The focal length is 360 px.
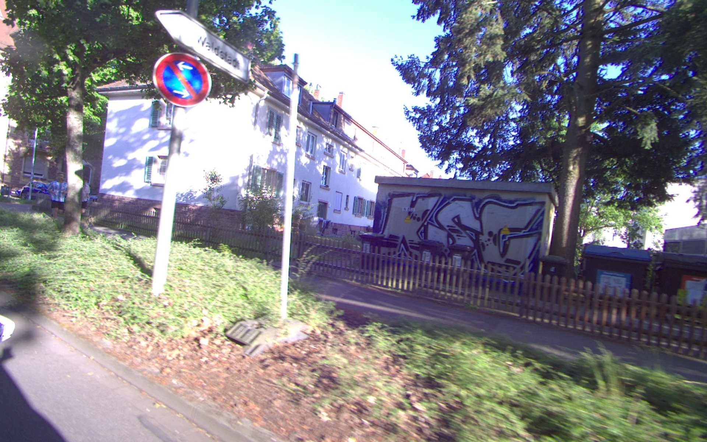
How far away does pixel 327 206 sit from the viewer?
966 inches

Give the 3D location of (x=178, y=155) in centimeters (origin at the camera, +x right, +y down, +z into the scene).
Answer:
(-886, -365, 1819)

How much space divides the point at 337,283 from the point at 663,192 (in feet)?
45.4

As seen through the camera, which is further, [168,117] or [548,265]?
[168,117]

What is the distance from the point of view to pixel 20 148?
33.9 m

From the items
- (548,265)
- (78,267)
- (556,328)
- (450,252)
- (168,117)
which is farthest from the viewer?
(168,117)

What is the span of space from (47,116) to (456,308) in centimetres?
1130

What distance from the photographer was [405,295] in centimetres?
747

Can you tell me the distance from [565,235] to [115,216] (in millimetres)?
16064

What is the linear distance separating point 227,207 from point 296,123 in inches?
549

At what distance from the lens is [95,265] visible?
4777 mm

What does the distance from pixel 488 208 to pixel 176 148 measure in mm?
15464

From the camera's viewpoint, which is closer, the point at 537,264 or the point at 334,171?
the point at 537,264

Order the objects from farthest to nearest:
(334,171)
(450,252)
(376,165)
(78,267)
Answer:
1. (376,165)
2. (334,171)
3. (450,252)
4. (78,267)

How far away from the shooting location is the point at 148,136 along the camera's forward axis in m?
19.0

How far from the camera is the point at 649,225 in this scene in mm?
31954

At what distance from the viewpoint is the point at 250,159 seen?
17043 mm

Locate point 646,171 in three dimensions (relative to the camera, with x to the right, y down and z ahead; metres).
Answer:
(10.59, -2.09, 13.20)

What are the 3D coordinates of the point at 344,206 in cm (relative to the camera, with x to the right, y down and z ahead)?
(-81, -173, 2680)

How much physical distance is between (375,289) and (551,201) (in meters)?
5.80

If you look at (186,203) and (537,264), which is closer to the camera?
(537,264)

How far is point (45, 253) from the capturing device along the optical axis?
5.69 m

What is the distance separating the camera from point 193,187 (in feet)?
57.8
